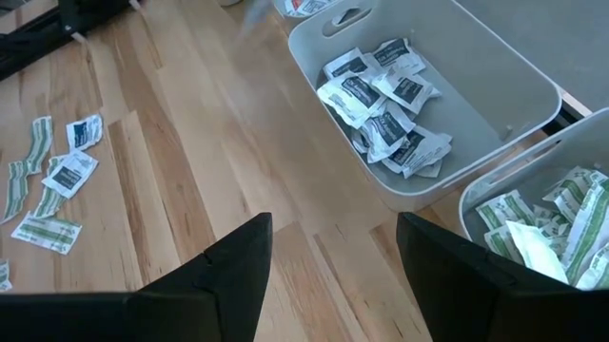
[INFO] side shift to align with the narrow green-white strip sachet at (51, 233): 0.316 m to the left.
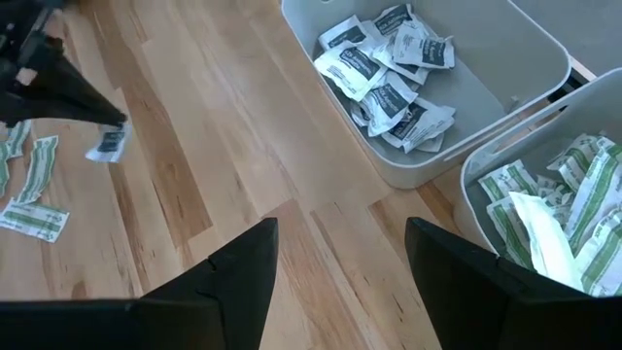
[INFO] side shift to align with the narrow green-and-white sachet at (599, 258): 0.160 m to the right.
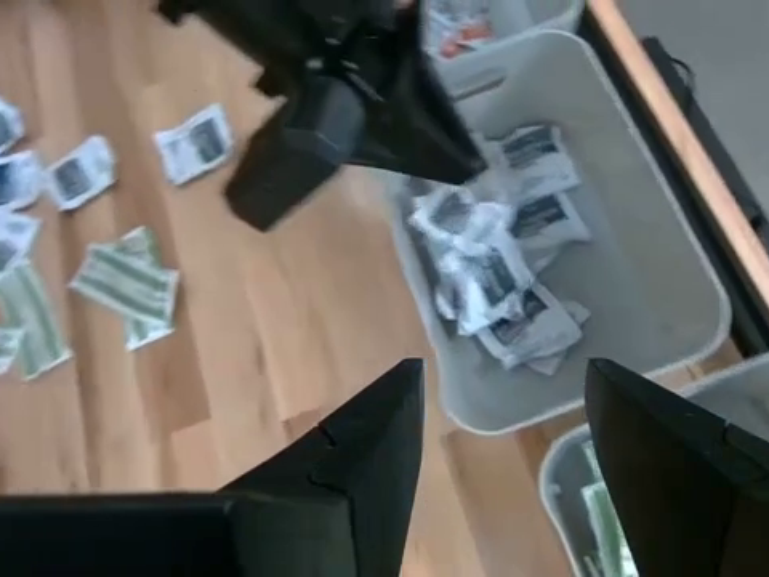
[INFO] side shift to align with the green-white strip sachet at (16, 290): 0.336 m to the left.
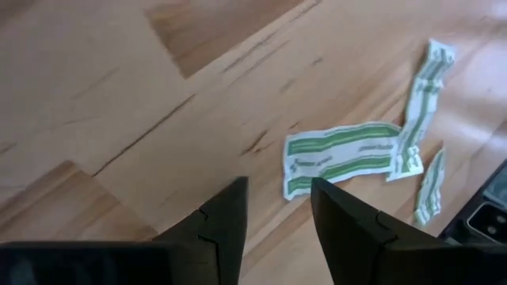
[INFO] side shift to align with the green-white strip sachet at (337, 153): 0.028 m to the right.
